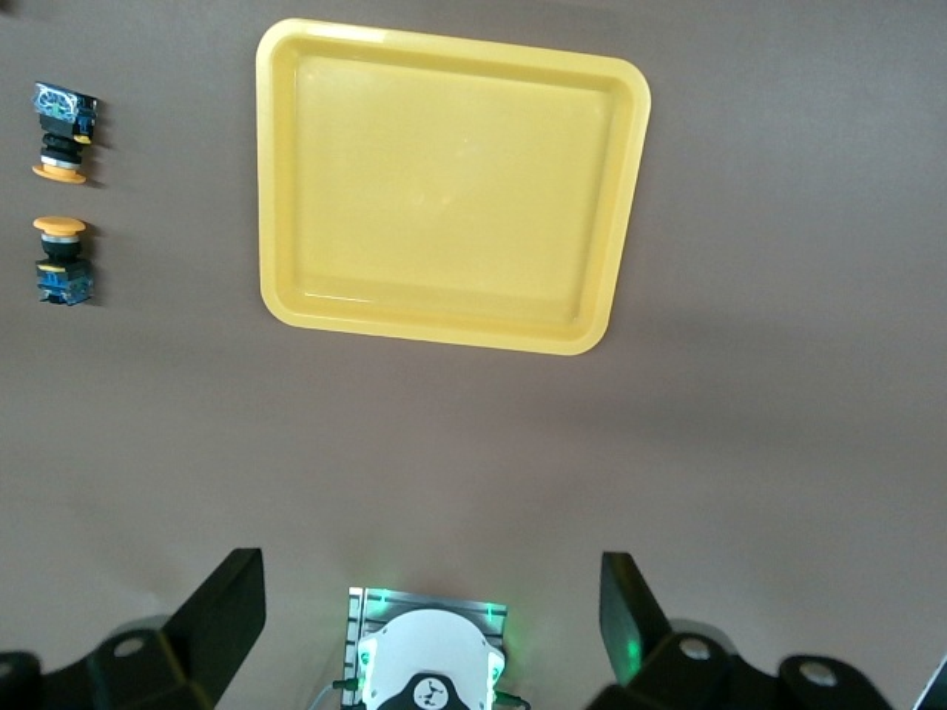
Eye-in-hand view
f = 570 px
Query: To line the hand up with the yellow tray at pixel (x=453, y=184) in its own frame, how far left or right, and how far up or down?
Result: left by 0.8 centimeters; up by 17.7 centimeters
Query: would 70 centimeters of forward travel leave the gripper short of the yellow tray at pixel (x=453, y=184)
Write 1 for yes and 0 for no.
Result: 0
